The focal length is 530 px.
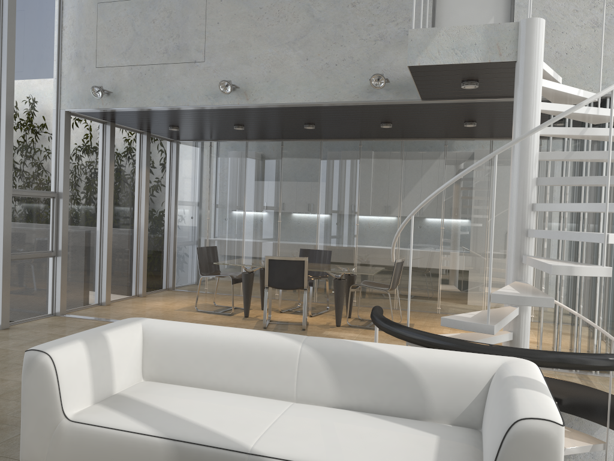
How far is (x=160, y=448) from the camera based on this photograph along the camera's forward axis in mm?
2523

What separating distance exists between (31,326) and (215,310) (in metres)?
2.43

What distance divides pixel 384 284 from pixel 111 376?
4.79m

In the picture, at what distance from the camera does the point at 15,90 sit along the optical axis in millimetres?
6294

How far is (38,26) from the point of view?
259 inches

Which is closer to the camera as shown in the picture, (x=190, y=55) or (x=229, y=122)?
(x=190, y=55)

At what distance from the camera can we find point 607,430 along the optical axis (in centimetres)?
451

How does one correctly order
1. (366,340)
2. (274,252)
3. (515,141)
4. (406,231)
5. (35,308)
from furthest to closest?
(274,252) → (406,231) → (35,308) → (366,340) → (515,141)

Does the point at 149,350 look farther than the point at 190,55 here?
No

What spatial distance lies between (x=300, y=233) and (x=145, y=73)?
360 cm

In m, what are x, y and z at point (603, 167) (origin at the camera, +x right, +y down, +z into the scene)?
(2.85, -0.60, 5.11)

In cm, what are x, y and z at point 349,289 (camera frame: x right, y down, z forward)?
(56, 77, 702)

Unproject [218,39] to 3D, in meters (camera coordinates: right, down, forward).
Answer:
(-1.04, -2.24, 6.24)

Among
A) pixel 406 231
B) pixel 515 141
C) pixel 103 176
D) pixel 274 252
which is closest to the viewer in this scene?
pixel 515 141

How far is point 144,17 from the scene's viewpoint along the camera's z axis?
653cm

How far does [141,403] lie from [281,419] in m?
0.79

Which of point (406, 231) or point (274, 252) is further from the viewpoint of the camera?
point (274, 252)

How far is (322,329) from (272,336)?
362 cm

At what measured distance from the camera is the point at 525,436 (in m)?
2.04

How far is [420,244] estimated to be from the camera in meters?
8.30

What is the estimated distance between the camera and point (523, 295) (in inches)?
129

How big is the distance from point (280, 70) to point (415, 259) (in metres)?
3.81

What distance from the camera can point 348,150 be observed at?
860 centimetres
